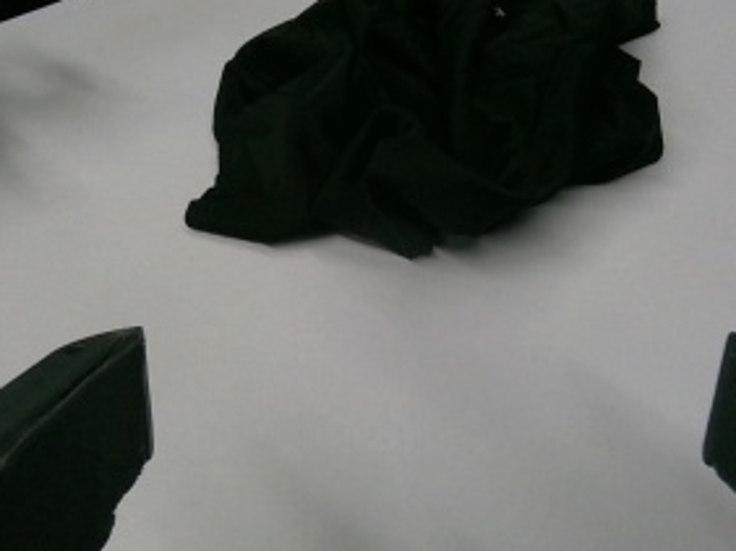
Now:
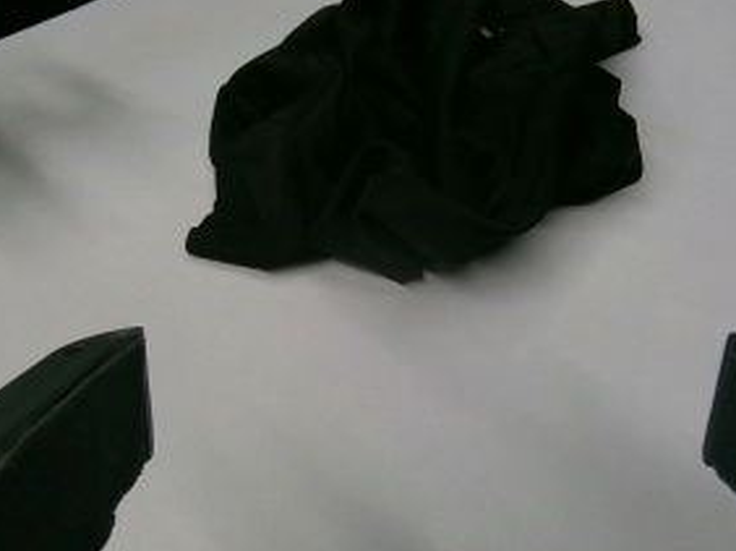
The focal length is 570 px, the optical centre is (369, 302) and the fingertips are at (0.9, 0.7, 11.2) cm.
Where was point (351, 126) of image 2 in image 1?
[360, 96]
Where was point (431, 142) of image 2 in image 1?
[445, 111]
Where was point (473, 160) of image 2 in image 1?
[488, 131]
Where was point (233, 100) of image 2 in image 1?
[239, 75]
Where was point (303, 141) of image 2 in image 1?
[310, 113]
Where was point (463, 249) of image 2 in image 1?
[476, 217]
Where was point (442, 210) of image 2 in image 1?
[455, 177]
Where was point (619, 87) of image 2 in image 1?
[639, 68]
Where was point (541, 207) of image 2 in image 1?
[559, 178]
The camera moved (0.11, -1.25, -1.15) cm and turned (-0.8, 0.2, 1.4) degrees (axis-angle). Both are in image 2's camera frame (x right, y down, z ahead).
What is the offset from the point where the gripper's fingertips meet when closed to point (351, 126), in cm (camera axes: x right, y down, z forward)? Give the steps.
Match in image 1: (360, 96)
Lens distortion: small
Without the rotation = (360, 96) rotated by (0.8, -0.2, -1.4) degrees = (353, 87)
Shift in y = 87 − 126 = -39 px
Pixels from centre = 87 − 302 = -215 px
Depth = (focal length × move down − pixels from centre × move ahead) / shift = (570 × (-1.25) − (-215) × (-1.15)) / (-39) = (-712.5 − 247.25) / (-39) = -959.75 / (-39) = 24.6 cm
Right of the camera = (x − centre x) × depth / focal length = (351 − 369) × 24.6 / 570 = -0.8 cm
Down from the camera = (y − centre y) × depth / focal length = (126 − 302) × 24.6 / 570 = -7.6 cm
Offset = (right, down, depth) − fingertips = (-0.8, -7.6, 24.6) − (0.9, 0.7, 11.2) = (-1.7, -8.3, 13.4) cm
Between the fingers? no
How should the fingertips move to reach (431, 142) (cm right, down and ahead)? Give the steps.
Match in image 1: (445, 111)
Lens distortion: small
Without the rotation = (445, 111) rotated by (0.8, -0.2, -1.4) degrees = (439, 100)
Shift in y = 100 − 142 = -42 px
Pixels from centre = 100 − 302 = -202 px
Depth = (focal length × move down − pixels from centre × move ahead) / shift = (570 × (-1.25) − (-202) × (-1.15)) / (-42) = (-712.5 − 232.3) / (-42) = -944.8 / (-42) = 22.5 cm
Right of the camera = (x − centre x) × depth / focal length = (431 − 369) × 22.5 / 570 = 2.4 cm
Down from the camera = (y − centre y) × depth / focal length = (142 − 302) × 22.5 / 570 = -6.3 cm
Offset = (right, down, depth) − fingertips = (2.4, -6.3, 22.5) − (0.9, 0.7, 11.2) = (1.5, -7.0, 11.3) cm
Between the fingers? no
